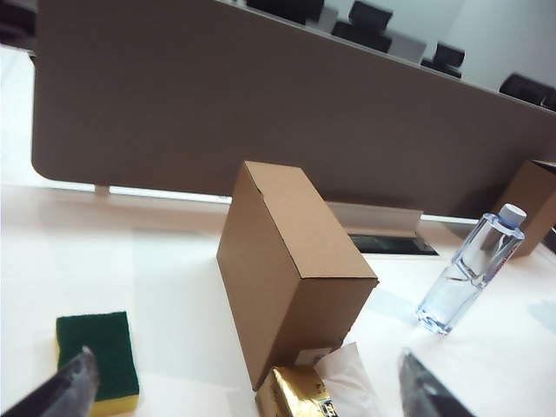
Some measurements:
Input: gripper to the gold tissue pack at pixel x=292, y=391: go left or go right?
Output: right
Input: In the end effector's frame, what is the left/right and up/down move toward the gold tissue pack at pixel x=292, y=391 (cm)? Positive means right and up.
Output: (1.4, -26.9)
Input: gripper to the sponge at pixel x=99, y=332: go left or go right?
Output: left
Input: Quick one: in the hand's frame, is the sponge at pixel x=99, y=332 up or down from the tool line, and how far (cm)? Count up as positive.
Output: -23.2
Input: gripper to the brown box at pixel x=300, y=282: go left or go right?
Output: right
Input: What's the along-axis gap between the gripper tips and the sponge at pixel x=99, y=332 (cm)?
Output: 23.2
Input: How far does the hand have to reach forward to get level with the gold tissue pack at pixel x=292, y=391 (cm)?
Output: 19.2
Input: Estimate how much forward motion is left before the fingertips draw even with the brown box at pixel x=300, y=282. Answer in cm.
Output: 22.4
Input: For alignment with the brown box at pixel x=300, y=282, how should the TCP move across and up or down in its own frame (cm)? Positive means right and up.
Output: (2.1, -15.8)
